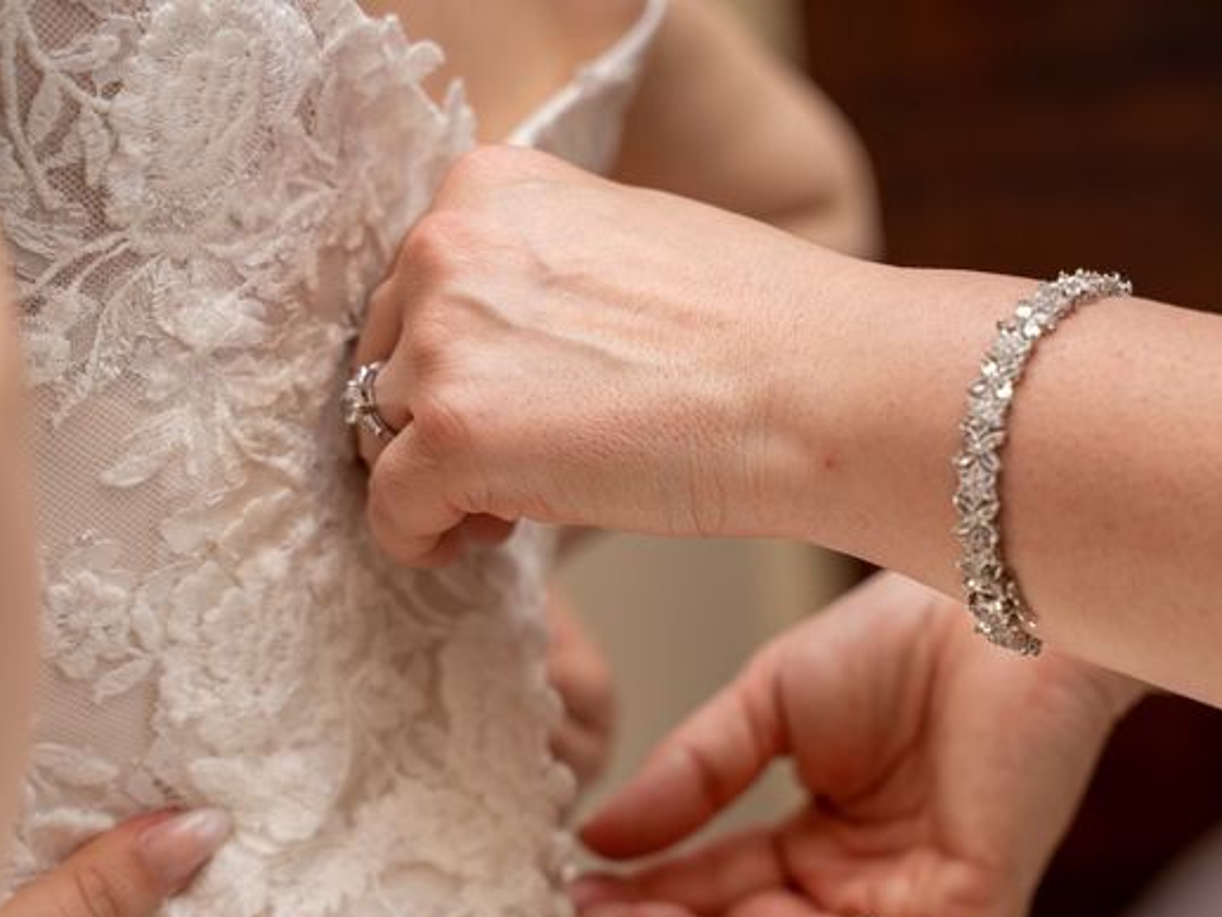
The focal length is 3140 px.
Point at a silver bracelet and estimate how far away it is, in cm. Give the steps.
Pixel: (989, 440)
Opposite edges: (979, 629), (1041, 284)
Span in the image = sqrt((1041 - 979)^2 + (629 - 284)^2) = 351 px
Actual span ≈ 6.3 cm
Depth = focal length * actual span / span in the image = 3140 * 6.3 / 351 = 56.4 cm
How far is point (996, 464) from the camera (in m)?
0.56
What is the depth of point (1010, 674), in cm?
69.1
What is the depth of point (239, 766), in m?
0.60
